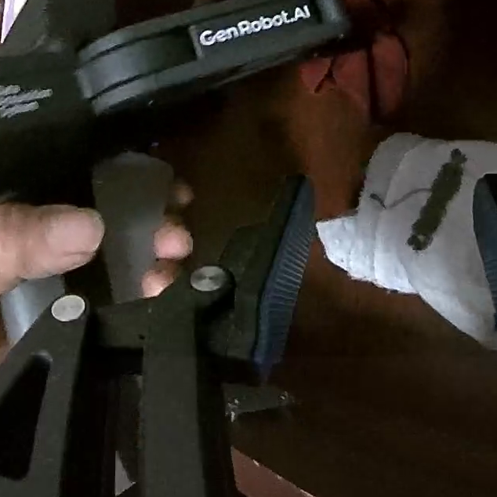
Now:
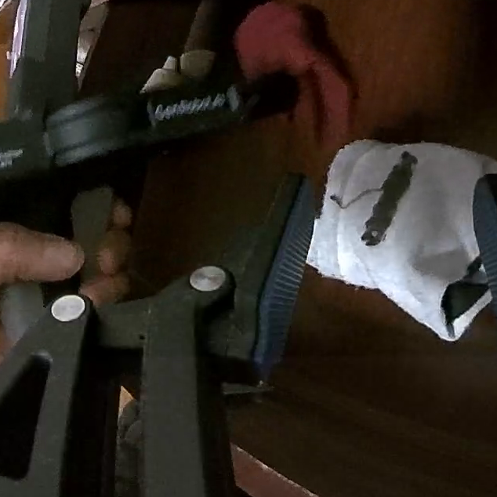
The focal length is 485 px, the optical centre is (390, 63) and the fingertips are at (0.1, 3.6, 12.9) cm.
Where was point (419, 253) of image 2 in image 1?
[470, 259]
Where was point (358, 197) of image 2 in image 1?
[405, 196]
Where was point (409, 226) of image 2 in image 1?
[458, 230]
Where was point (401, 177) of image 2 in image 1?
[452, 177]
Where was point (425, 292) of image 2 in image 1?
[474, 301]
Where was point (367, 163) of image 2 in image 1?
[414, 160]
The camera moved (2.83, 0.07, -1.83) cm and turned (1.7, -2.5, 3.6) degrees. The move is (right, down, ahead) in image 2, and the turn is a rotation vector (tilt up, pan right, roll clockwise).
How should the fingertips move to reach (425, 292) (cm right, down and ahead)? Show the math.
Match in image 1: (474, 301)
Lens distortion: large, but it has little effect on this depth
Without the rotation = (474, 301) rotated by (-1.7, 2.5, -3.6) degrees = (513, 315)
Parallax in x = 513 - 425 = 88 px
Pixels from centre = 513 - 390 = 123 px
Depth = (focal length × move right - pixels from centre × move ahead) / parallax = (485 × 2.83 - 123 × (-1.83)) / 88 = (1372.55 - (-225.09)) / 88 = 1597.64 / 88 = 18.2 cm
Right of the camera ≈ 1.4 cm
Down from the camera ≈ 9.4 cm
From the fingertips = (right, down, depth) - fingertips = (1.4, 9.4, 18.2) - (0.1, 3.6, 12.9) = (1.3, 5.8, 5.3) cm
Would the fingertips close on that exact spot? no
